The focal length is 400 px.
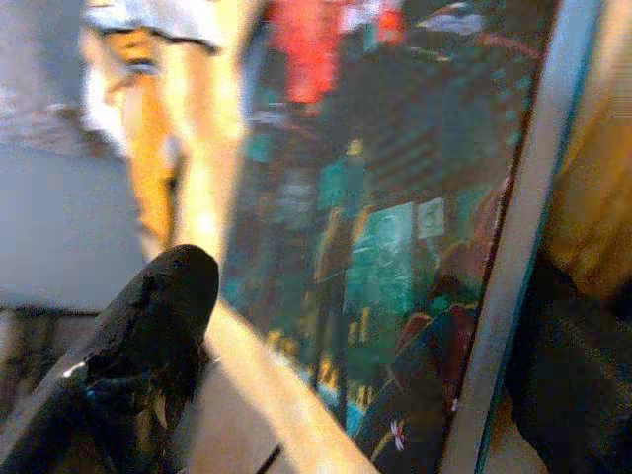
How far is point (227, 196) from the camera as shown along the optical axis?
0.198 m

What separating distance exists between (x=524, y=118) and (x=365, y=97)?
0.169 feet

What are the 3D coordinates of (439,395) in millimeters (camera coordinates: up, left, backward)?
(-31, -24, -77)

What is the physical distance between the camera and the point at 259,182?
0.167 metres

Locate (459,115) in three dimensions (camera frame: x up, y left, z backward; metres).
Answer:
(0.023, -0.028, -0.078)

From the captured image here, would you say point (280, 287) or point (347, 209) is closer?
point (347, 209)

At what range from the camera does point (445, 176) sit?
0.263ft

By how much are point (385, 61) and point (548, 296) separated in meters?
0.068

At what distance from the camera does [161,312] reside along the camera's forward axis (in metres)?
0.071

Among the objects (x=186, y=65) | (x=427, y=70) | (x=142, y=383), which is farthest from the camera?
(x=186, y=65)

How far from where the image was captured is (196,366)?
0.077 m

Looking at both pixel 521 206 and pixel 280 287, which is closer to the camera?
pixel 521 206

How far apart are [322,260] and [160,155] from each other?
0.176 meters

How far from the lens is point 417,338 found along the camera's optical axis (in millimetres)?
83

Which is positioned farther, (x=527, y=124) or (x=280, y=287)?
(x=280, y=287)

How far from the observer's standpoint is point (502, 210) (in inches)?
2.72

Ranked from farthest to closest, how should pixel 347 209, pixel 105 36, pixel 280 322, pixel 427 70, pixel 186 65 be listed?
pixel 105 36 > pixel 186 65 > pixel 280 322 > pixel 347 209 > pixel 427 70

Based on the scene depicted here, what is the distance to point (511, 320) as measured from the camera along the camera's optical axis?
0.072 metres

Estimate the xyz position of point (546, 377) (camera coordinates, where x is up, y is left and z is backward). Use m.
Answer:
(-0.025, -0.041, -0.070)

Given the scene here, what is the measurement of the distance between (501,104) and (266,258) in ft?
0.348

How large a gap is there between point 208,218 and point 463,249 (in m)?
0.162

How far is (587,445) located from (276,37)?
150mm

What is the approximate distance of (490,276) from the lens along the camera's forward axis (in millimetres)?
71
